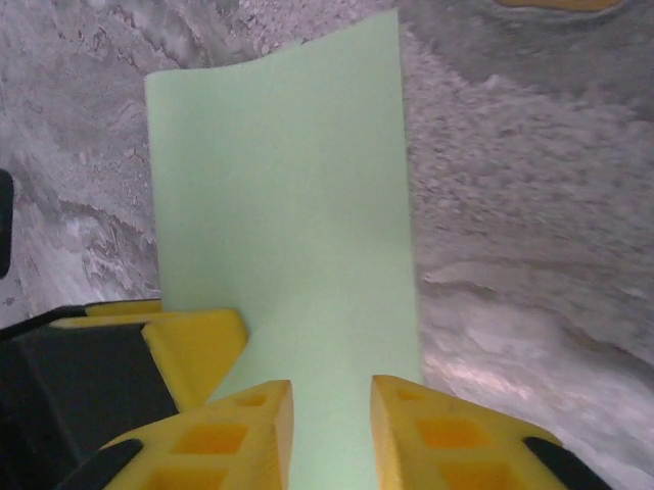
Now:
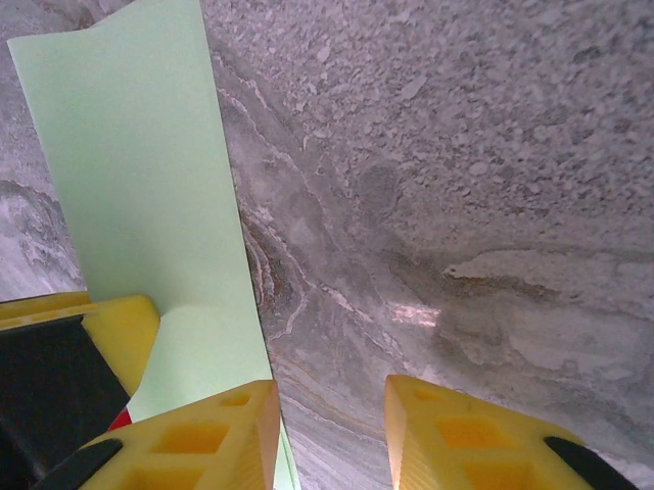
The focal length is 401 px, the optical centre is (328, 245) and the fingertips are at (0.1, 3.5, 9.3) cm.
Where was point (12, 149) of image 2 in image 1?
[94, 179]
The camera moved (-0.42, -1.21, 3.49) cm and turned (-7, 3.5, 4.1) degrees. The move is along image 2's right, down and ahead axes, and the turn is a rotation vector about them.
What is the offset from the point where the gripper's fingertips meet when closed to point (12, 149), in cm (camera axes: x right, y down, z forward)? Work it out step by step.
In image 1: (94, 179)
Lens distortion: small
With the camera's turn undone = (94, 179) rotated by (7, -3.5, -4.1) degrees = (47, 143)
Shift in x = 47 - 12 = 35 px
Pixels from centre = 47 - 328 = -281 px
Depth = (focal length × move right - pixels from centre × move ahead) / shift = (401 × (-0.42) - (-281) × 3.49) / 35 = (-168.42 - (-980.69)) / 35 = 812.27 / 35 = 23.2 cm
Right of the camera ≈ -18.5 cm
Down from the camera ≈ -5.6 cm
From the fingertips = (right, down, depth) - fingertips = (-18.5, -5.6, 23.2) - (0.1, 3.5, 9.3) = (-18.6, -9.1, 13.9) cm
Between the fingers? no
